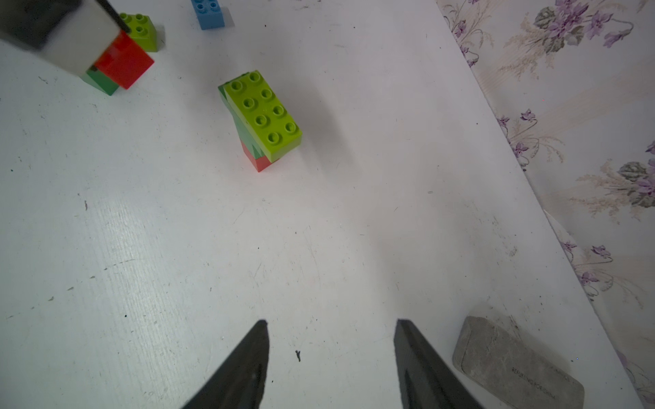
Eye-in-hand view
> depth from camera for pixel [353, 176]
Round it.
about 32 centimeters
> Where in the image can you see the grey rectangular block?
[517, 364]
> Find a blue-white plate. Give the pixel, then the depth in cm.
blue-white plate not found
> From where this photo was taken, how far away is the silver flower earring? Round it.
silver flower earring not found
